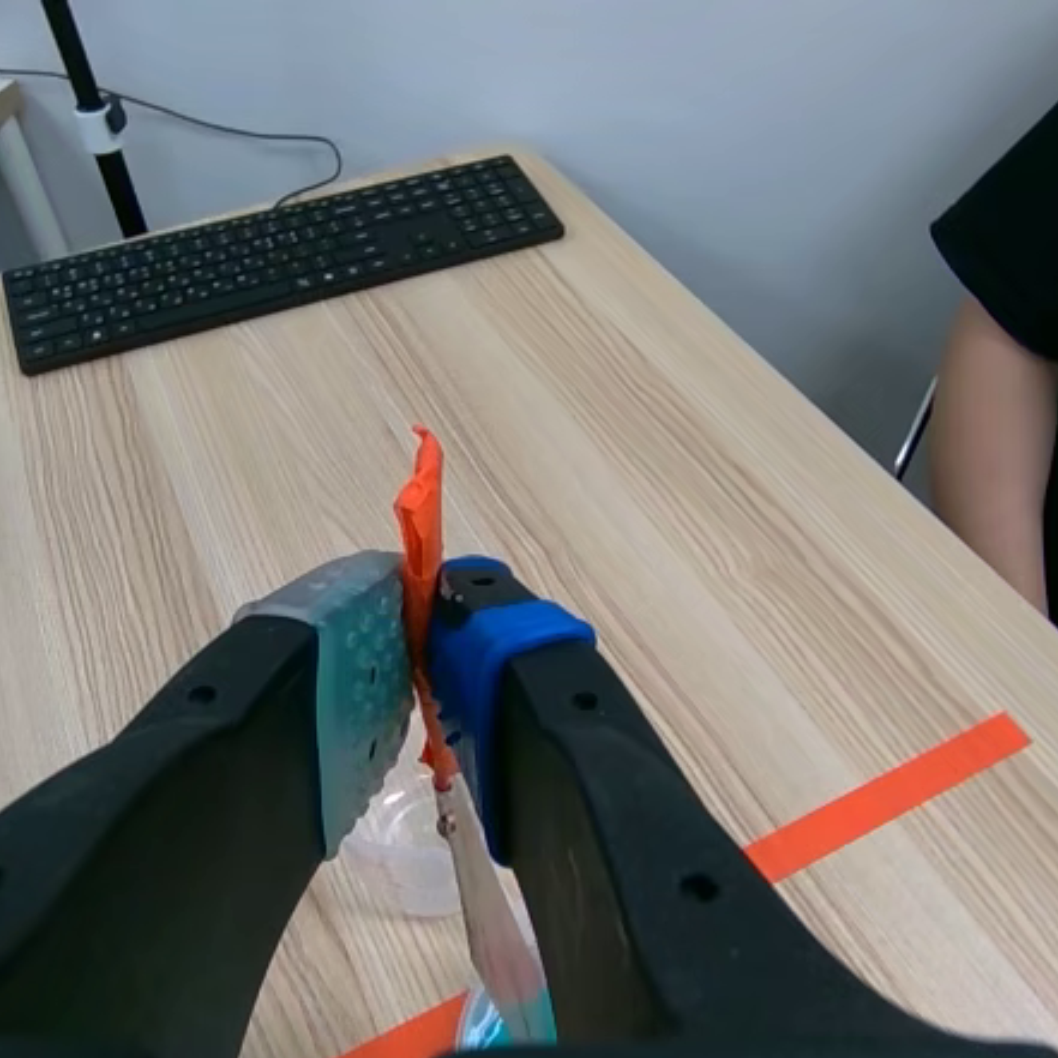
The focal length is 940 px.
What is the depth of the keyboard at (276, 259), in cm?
73.2
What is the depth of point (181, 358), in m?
0.676
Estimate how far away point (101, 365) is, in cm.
67.3
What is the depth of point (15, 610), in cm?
53.3
